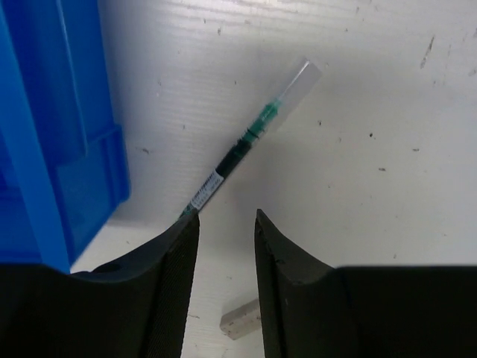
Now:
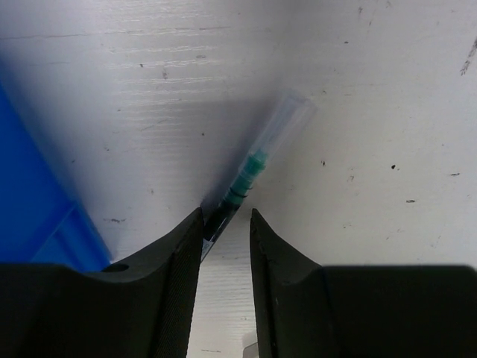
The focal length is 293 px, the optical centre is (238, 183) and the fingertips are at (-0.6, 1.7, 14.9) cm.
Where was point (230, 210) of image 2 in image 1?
[244, 148]
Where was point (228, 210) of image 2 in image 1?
[243, 148]
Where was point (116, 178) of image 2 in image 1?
[159, 110]
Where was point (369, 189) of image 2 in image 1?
[351, 153]
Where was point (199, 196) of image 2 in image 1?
[220, 136]
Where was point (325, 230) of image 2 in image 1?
[313, 188]
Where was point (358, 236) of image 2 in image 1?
[338, 199]
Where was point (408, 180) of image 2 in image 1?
[381, 149]
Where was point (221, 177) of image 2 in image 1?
[242, 119]
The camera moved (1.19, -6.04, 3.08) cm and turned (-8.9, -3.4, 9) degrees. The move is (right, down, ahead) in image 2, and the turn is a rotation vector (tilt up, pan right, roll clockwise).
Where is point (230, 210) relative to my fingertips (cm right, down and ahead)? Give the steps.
Same point in image 1: (244, 148)
Lens distortion: small
Without the rotation = (244, 148) rotated by (8.9, 3.4, -9) degrees = (252, 99)
Shift in y = 99 − 210 = -111 px
Pixels from centre = 99 − 183 = -84 px
Depth = (focal length × move down − pixels from centre × move ahead) / shift = (293 × (-6.04) − (-84) × 3.08) / (-111) = (-1769.72 − (-258.72)) / (-111) = -1511 / (-111) = 13.6 cm
Right of the camera = (x − centre x) × depth / focal length = (230 − 238) × 13.6 / 293 = -0.4 cm
Down from the camera = (y − centre y) × depth / focal length = (210 − 183) × 13.6 / 293 = 1.3 cm
From the fingertips = (right, down, depth) − fingertips = (-0.4, 1.3, 13.6) − (-0.6, 1.7, 14.9) = (0.2, -0.4, -1.3) cm
Would closing now pinch that exact spot? maybe
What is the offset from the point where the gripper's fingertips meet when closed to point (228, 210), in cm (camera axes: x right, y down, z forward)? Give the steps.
Same point in image 1: (243, 148)
Lens distortion: small
Without the rotation = (243, 148) rotated by (8.9, 3.4, -9) degrees = (251, 99)
Shift in y = 99 − 210 = -111 px
Pixels from centre = 99 − 183 = -84 px
Depth = (focal length × move down − pixels from centre × move ahead) / shift = (293 × (-6.04) − (-84) × 3.08) / (-111) = (-1769.72 − (-258.72)) / (-111) = -1511 / (-111) = 13.6 cm
Right of the camera = (x − centre x) × depth / focal length = (228 − 238) × 13.6 / 293 = -0.5 cm
Down from the camera = (y − centre y) × depth / focal length = (210 − 183) × 13.6 / 293 = 1.3 cm
From the fingertips = (right, down, depth) − fingertips = (-0.5, 1.3, 13.6) − (-0.6, 1.7, 14.9) = (0.1, -0.4, -1.3) cm
Would closing now pinch that exact spot? maybe
